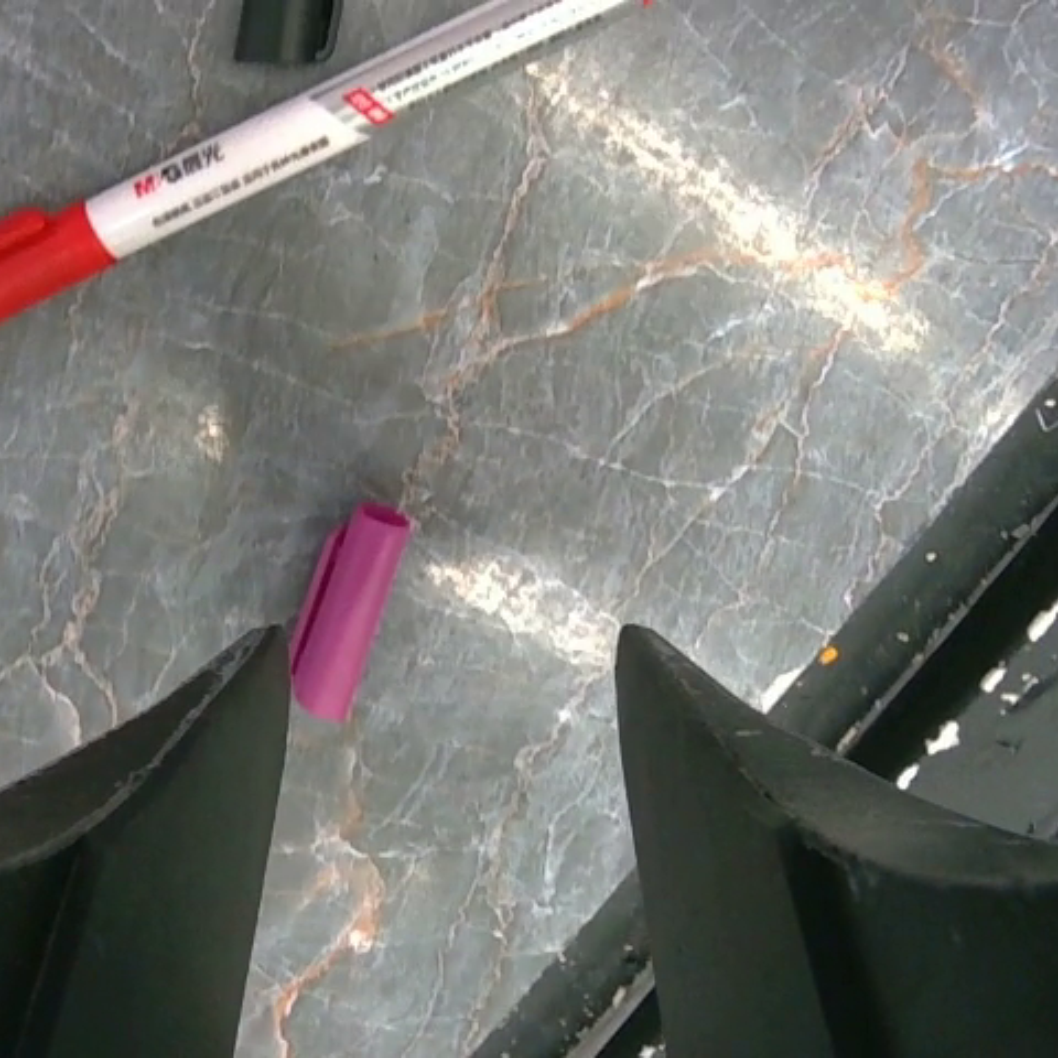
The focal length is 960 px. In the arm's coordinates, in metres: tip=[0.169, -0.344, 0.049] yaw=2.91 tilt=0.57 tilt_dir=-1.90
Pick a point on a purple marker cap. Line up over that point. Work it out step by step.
Purple marker cap: pixel (362, 552)
Spot straight below the gripper: (441, 566)
Gap right in the picture ≈ -0.014 m
Gap up in the picture ≈ 0.007 m
Picture right, in the arm's axes = (cos(yaw), sin(yaw)) = (cos(2.91), sin(2.91)) = (-0.973, 0.230)
Picture up, in the arm's axes = (-sin(yaw), cos(yaw)) = (-0.230, -0.973)
Move = gap right × picture right + gap up × picture up = -0.014 × (-0.973, 0.230) + 0.007 × (-0.230, -0.973) = (0.012, -0.010) m
New position = tip + move = (0.169, -0.344) + (0.012, -0.010) = (0.181, -0.354) m
Distance to move = √(0.012² + (-0.010)²) = 0.016 m
Already lined up (within 0.02 m)? 0.016 < 0.02, so yes
